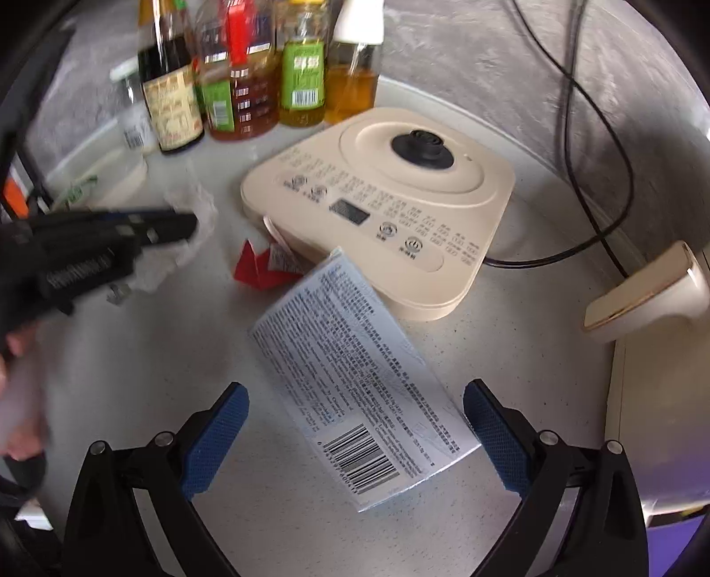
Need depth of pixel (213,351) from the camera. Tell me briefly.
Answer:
Around 13.5 cm.
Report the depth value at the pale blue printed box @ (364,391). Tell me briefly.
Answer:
Somewhere near 10.0 cm.
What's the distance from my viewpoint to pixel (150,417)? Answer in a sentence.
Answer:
Its depth is about 11.1 cm.
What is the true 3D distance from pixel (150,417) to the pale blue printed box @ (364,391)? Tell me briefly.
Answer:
Around 12.3 cm, point to point.
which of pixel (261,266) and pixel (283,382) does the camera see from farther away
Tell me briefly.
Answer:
Pixel (261,266), I'd say.
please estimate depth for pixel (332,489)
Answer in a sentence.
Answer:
The camera is 11.0 cm from pixel (332,489).
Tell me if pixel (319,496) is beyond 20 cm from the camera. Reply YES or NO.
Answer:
NO
